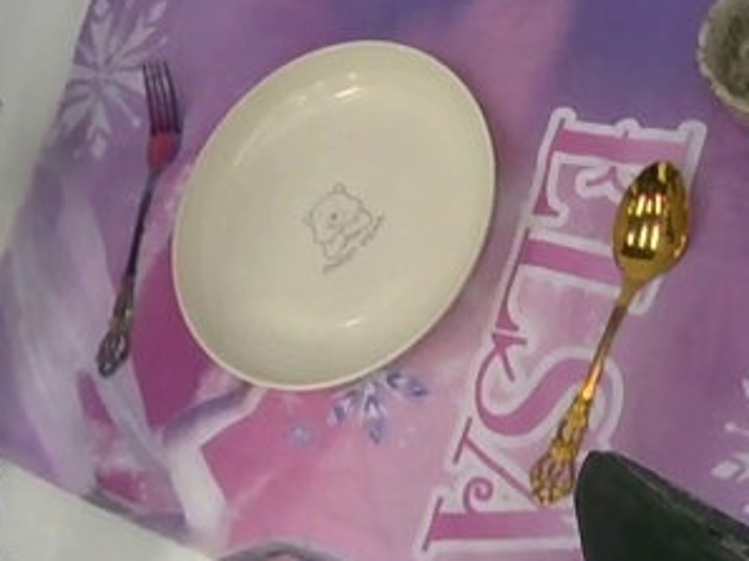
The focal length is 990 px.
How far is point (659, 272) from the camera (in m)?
0.447
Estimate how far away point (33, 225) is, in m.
0.689
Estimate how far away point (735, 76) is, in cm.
45.1
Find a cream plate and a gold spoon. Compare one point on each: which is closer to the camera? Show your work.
Cream plate: pixel (343, 187), depth ≈ 55.3 cm
Gold spoon: pixel (654, 212), depth ≈ 44.0 cm
Comparison: 44.0 < 55.3
Closer: gold spoon
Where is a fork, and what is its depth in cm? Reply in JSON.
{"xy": [164, 114], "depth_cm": 64.8}
